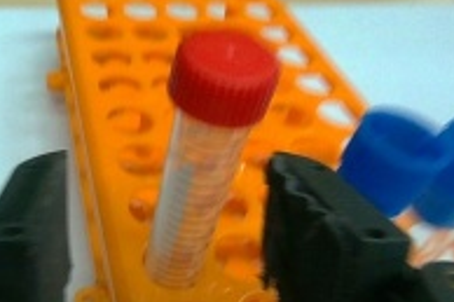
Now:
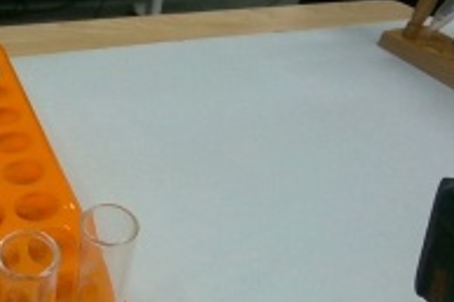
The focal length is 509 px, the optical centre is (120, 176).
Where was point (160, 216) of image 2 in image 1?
hidden
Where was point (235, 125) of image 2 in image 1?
out of view
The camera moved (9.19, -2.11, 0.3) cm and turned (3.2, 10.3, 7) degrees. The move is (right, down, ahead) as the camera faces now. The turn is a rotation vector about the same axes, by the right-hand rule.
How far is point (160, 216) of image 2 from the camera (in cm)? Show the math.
Same point in image 1: hidden, so can't triangulate
Estimated depth ≈ 28.1 cm
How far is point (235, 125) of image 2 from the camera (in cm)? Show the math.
Same point in image 1: out of view, so can't triangulate
Estimated depth ≈ 36.1 cm
